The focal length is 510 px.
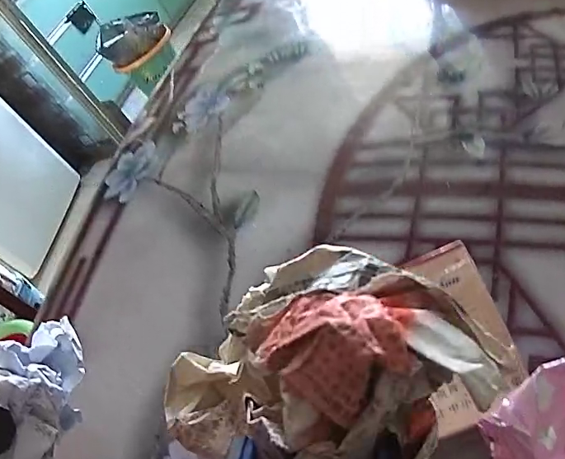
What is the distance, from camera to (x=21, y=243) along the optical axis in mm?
1707

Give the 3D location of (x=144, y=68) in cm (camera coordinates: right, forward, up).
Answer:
(-53.7, 188.0, 64.4)

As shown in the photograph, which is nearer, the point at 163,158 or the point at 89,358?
the point at 89,358

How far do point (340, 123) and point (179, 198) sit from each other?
0.439 feet

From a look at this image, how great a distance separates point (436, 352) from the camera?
0.349 feet

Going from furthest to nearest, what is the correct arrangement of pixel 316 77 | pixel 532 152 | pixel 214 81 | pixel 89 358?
pixel 214 81 → pixel 316 77 → pixel 89 358 → pixel 532 152

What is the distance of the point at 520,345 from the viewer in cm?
22.0

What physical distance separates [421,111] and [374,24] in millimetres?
139

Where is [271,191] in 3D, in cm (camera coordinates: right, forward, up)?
(-0.7, 35.0, 2.6)

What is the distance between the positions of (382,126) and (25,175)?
5.692 feet

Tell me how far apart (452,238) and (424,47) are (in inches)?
7.53

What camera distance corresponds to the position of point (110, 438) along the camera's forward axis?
0.29 metres

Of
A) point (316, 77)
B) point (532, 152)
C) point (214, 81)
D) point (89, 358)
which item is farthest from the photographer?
point (214, 81)

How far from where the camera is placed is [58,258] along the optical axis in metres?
1.77

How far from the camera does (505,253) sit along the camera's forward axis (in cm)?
25.2

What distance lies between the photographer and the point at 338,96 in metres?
0.38

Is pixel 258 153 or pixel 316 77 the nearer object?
pixel 258 153

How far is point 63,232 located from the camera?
6.073ft

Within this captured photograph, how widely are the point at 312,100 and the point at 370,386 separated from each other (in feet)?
1.05

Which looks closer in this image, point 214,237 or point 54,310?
point 214,237

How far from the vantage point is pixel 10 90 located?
5.870ft

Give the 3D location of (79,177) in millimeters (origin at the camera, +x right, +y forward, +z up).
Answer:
(-834, 1982, 238)

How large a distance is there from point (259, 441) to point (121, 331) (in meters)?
0.25
